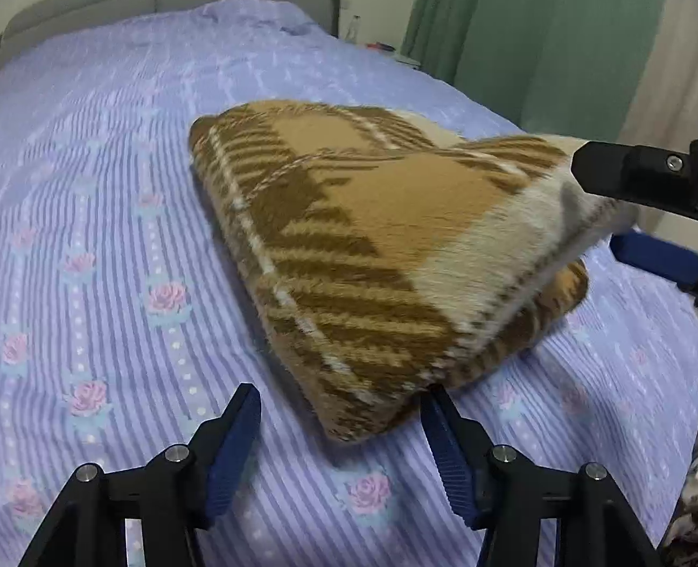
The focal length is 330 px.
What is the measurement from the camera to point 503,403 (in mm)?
180

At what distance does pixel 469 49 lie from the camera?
4.501 feet

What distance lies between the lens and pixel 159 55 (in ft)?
1.709

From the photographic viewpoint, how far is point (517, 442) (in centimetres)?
16.4

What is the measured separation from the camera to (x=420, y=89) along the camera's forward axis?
1.930ft

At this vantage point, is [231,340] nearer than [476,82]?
Yes

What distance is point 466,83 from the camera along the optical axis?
4.877ft

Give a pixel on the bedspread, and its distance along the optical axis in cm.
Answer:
(75, 242), 16.9 cm

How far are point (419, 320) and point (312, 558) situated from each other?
114mm

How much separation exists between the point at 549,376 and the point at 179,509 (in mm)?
233

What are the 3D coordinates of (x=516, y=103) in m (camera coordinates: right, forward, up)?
(0.792, 1.257, 0.864)

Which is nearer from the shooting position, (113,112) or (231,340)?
(231,340)

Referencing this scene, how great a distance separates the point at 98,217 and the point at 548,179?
270mm

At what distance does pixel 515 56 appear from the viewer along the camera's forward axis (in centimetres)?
114.6

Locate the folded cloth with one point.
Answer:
(388,242)

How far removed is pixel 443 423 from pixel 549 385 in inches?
6.00

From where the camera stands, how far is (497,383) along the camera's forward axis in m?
0.187

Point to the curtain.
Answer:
[533,10]

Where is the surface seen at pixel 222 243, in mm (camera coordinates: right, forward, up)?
(-82, 202, 27)

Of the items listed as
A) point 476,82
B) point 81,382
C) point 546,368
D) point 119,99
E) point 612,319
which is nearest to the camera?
point 81,382
